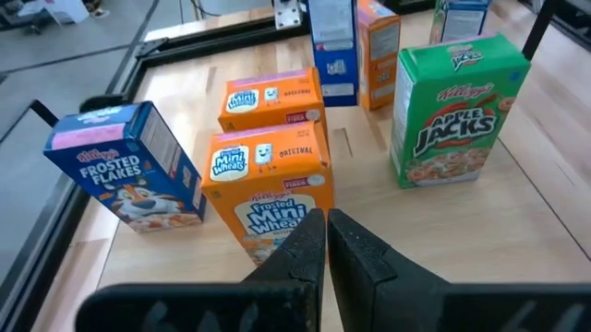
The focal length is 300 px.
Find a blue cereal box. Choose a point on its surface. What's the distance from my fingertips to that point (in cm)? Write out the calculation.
Where the fingertips would meet: at (326, 221), depth ≈ 11.0 cm
Blue cereal box: at (112, 147), depth ≈ 21.2 cm
Forward = object depth - fingertip depth = 21.2 - 11.0 = 10.2 cm
Right of the fingertips ≈ -14.3 cm
Down from the fingertips ≈ -3.5 cm
Distance = sqrt(forward^2 + right^2 + down^2) = sqrt(10.2^2 + (-14.3)^2 + (-3.5)^2) = 17.9 cm
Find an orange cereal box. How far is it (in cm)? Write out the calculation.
Pixel: (275, 100)
Edges: (224, 100), (322, 100)
Span in the image = 322 - 224 = 98 px
Physical span ≈ 6.9 cm
Distance from the camera = focal length * physical span / span in the image = 300 * 6.9 / 98 = 21.1 cm
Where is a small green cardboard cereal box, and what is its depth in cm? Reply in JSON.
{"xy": [460, 77], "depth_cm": 19.3}
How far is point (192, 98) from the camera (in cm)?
51.7
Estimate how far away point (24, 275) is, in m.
0.323
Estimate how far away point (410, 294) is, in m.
0.043
